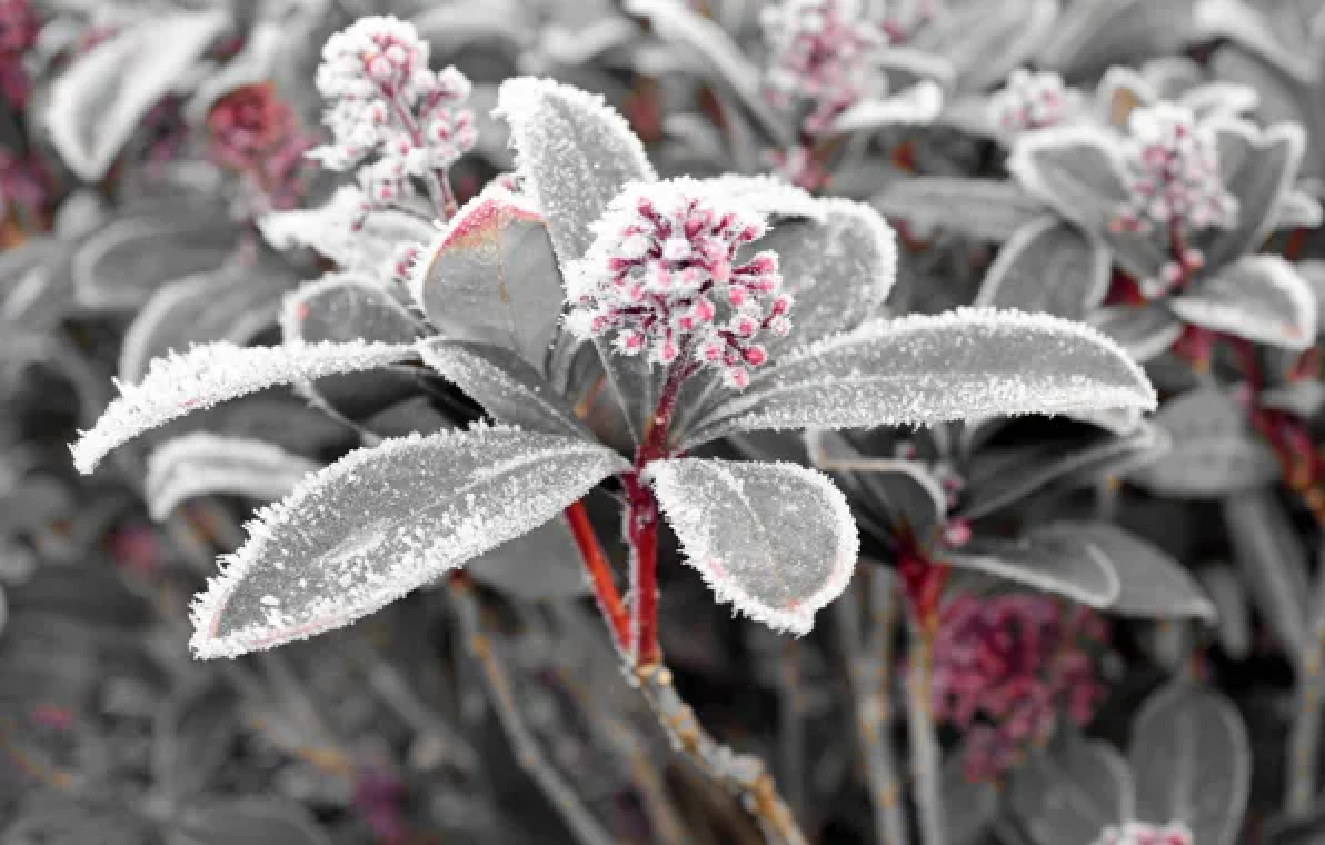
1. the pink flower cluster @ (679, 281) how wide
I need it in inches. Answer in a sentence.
The physical width of the pink flower cluster @ (679, 281) comes out to 1.4 in.
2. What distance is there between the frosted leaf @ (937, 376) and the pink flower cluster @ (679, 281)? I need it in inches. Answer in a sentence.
The vector from the frosted leaf @ (937, 376) to the pink flower cluster @ (679, 281) has a length of 2.5 in.
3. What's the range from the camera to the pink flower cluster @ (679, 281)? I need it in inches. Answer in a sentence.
Seen from the camera, the pink flower cluster @ (679, 281) lies at a depth of 12.8 in.
